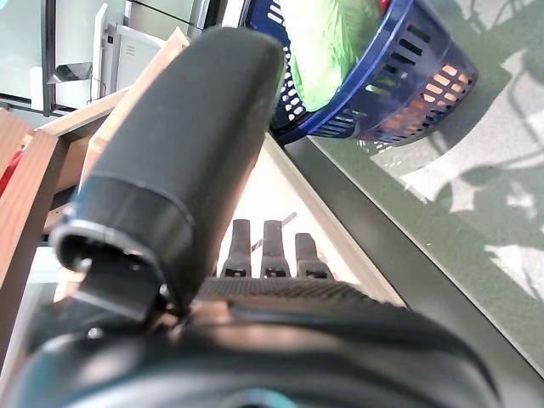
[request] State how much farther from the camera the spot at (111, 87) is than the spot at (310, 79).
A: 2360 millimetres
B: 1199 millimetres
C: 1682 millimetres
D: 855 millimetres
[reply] B
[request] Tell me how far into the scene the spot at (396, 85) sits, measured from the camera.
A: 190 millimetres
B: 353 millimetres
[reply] B
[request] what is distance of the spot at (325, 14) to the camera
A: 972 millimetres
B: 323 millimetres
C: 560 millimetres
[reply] B
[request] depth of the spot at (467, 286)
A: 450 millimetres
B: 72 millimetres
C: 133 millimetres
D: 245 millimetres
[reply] A
